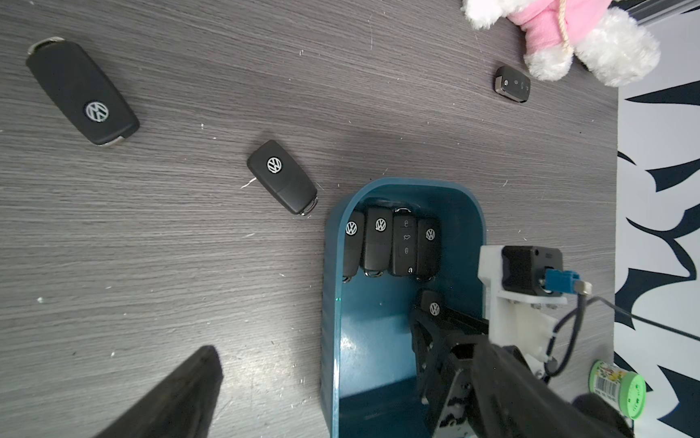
Prompt: Camera-to-spot at pixel (520,197) range? Roughly is fine.
Response: 414 millimeters

Prompt: If I'm looking through this camera, how far away is the spot at pixel (458,144)? Roughly is fine.
Response: 355 millimeters

Prompt: Which lies at a shorter distance from the camera: the spot at pixel (427,262) or the spot at pixel (214,335)?
Response: The spot at pixel (214,335)

Prompt: How far does the spot at pixel (254,393) lie from the point of view of this shot? Roughly is fine.
Response: 249 millimeters

Prompt: what depth is the spot at pixel (229,223) at
Roughly is fine.
Response: 235 millimeters

Prompt: I want to know how far the spot at pixel (214,335) is from the spot at pixel (604,169). Roughly is fine.
Response: 700 millimeters

Prompt: How much distance separates the camera from the spot at pixel (604,169)? Roughly is fine.
Response: 533 millimeters

